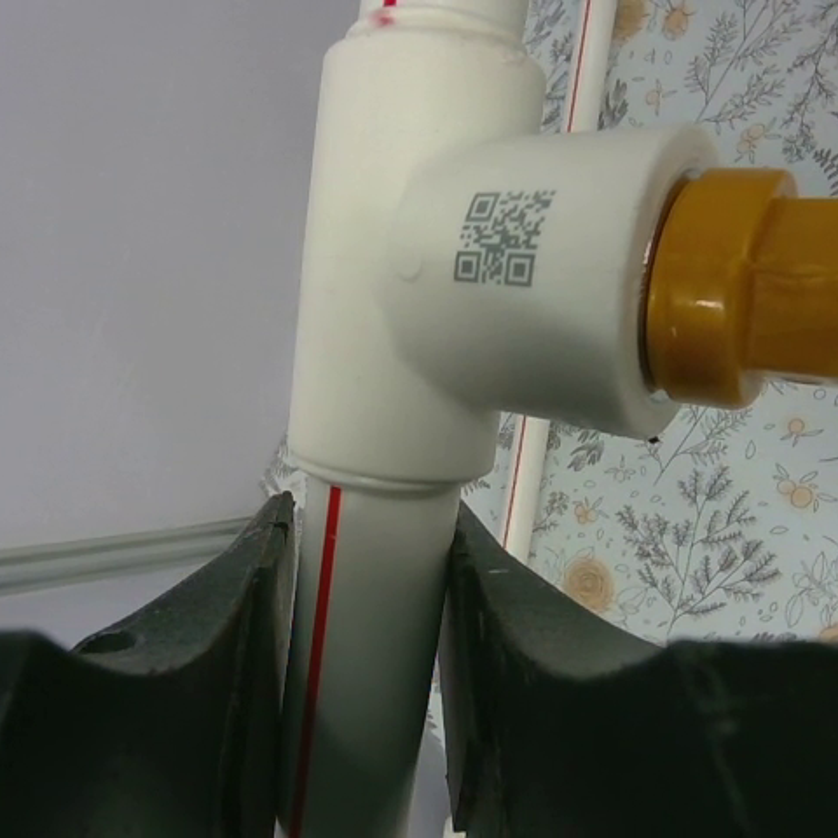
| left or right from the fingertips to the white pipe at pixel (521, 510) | right |
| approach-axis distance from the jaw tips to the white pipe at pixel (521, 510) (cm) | 20 |
